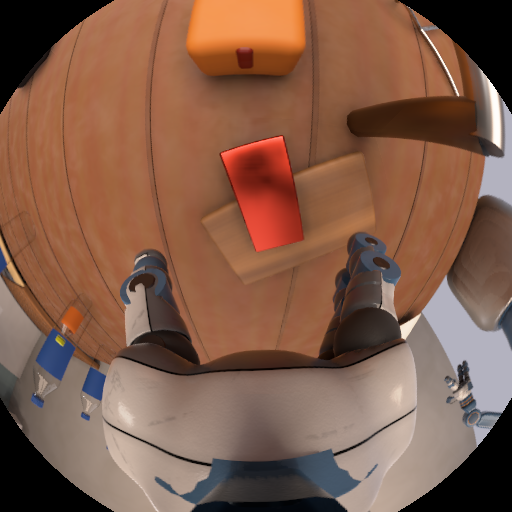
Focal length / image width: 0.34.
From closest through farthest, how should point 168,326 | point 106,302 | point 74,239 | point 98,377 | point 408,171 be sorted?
1. point 168,326
2. point 408,171
3. point 74,239
4. point 106,302
5. point 98,377

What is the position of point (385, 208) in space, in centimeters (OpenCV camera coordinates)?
(15.6, -5.7, 16.7)

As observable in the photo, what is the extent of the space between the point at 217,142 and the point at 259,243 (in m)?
0.104

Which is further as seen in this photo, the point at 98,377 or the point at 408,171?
the point at 98,377

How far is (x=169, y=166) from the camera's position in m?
0.143

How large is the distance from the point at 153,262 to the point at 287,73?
0.578 ft

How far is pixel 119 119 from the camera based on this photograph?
0.104m

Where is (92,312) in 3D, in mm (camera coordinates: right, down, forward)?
(-411, 142, 291)

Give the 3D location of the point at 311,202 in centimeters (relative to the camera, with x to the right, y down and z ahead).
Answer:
(5.3, -5.1, 15.8)

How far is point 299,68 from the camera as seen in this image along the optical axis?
9.0 cm

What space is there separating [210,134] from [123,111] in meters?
0.108

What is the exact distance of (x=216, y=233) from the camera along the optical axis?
17.5 cm

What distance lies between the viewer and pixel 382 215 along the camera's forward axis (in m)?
0.173

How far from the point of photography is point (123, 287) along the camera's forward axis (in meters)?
0.069

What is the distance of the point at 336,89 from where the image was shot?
100mm

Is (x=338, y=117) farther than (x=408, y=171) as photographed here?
No

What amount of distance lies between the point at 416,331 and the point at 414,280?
1.537 meters

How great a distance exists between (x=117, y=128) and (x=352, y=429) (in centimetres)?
25.2

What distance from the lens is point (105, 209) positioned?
160mm

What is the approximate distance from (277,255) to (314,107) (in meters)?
0.157

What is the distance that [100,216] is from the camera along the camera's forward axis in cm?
16.4

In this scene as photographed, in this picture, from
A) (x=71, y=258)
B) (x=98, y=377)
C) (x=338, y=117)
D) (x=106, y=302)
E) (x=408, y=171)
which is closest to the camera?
(x=338, y=117)
